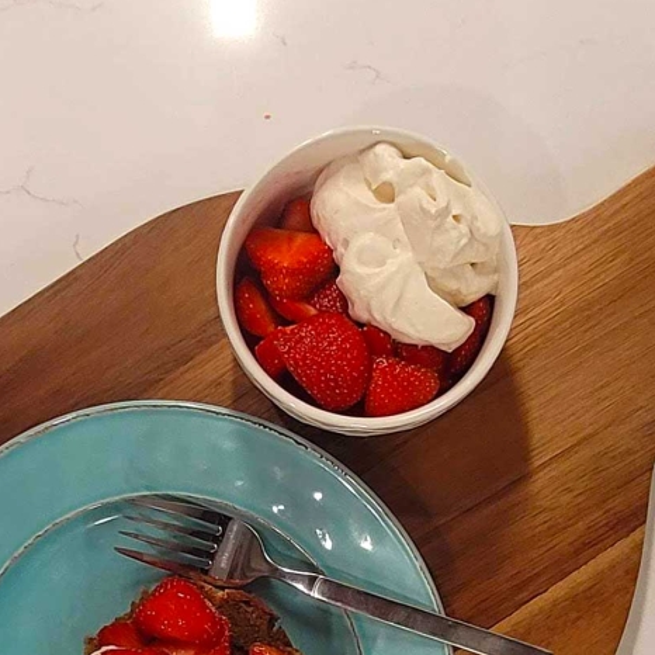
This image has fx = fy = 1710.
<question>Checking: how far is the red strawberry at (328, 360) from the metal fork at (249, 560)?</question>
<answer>10.3 centimetres</answer>
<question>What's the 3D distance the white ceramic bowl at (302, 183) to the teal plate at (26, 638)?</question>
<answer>22.6 centimetres</answer>
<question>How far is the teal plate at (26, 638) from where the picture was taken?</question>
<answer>73.7 centimetres</answer>
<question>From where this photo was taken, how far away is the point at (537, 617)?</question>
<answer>74.7 centimetres</answer>
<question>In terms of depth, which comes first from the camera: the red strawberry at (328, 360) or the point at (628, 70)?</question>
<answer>The red strawberry at (328, 360)</answer>
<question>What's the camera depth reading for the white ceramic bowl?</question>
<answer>68.6 centimetres</answer>
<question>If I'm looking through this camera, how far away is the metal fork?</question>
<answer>72.2 centimetres</answer>
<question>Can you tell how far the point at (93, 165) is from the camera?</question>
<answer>79.1 centimetres</answer>
